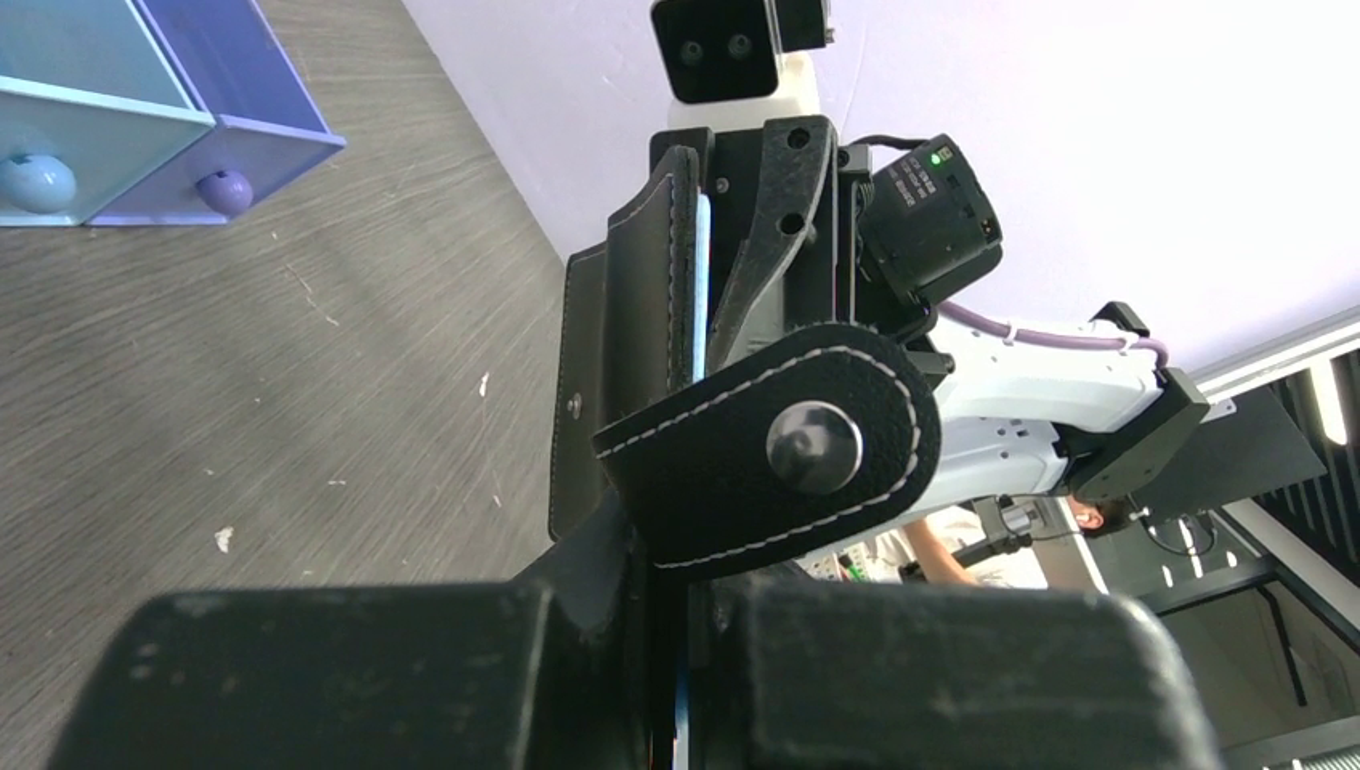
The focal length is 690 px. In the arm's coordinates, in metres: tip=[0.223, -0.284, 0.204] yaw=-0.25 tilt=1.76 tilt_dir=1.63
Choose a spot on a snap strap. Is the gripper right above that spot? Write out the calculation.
Snap strap: pixel (802, 449)
Where the gripper would land: (102, 758)
Gap right in the picture ~ -0.034 m (measured in the arm's xy plane; from this camera angle, the point appears right of the landing spot)
Gap up in the picture ~ -0.063 m (measured in the arm's xy plane; from this camera angle, the point appears above the landing spot)
Picture right, in the arm's axes = (cos(yaw), sin(yaw)) = (cos(-0.25), sin(-0.25)) = (0.969, -0.247)
Picture up, in the arm's axes = (-sin(yaw), cos(yaw)) = (0.247, 0.969)
Move = gap right * picture right + gap up * picture up = -0.034 * (0.969, -0.247) + (-0.063) * (0.247, 0.969) = (-0.049, -0.053) m
New position = tip + move = (0.223, -0.284) + (-0.049, -0.053) = (0.174, -0.337) m
Length of the move = sqrt((-0.049)**2 + (-0.053)**2) = 0.072 m
Lined up (within 0.02 m)? 0.072 >= 0.02, so no
